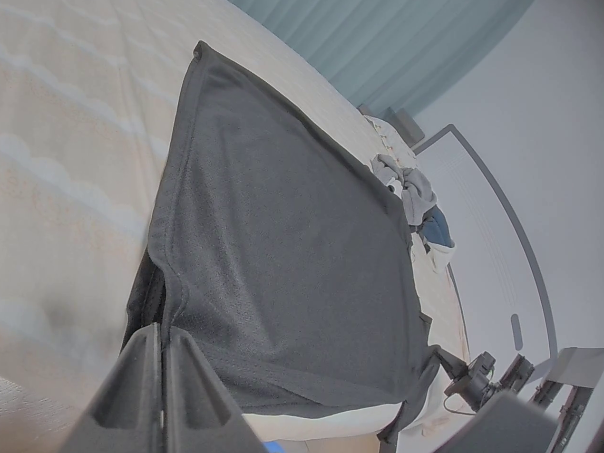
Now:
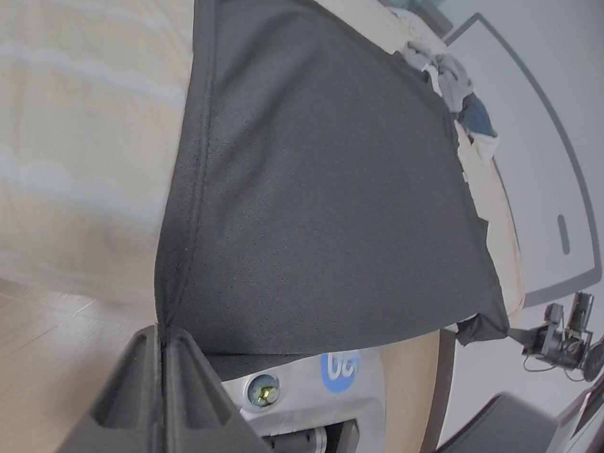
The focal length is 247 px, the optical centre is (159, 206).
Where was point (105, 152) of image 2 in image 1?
[36, 275]
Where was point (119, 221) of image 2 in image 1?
[37, 348]
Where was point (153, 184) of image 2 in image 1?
[78, 318]
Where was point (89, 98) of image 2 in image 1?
[35, 208]
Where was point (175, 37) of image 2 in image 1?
[144, 148]
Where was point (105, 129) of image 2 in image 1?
[43, 248]
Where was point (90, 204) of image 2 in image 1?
[11, 326]
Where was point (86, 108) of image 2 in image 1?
[30, 219]
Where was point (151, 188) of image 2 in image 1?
[76, 322]
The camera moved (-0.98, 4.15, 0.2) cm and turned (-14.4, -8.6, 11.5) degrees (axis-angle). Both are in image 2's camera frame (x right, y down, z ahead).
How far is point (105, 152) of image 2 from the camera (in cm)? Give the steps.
In image 1: (36, 275)
Lens distortion: too large to triangulate
Estimated depth: about 12.4 cm
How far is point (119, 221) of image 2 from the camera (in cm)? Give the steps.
In image 1: (37, 348)
Lens distortion: too large to triangulate
Estimated depth: about 12.1 cm
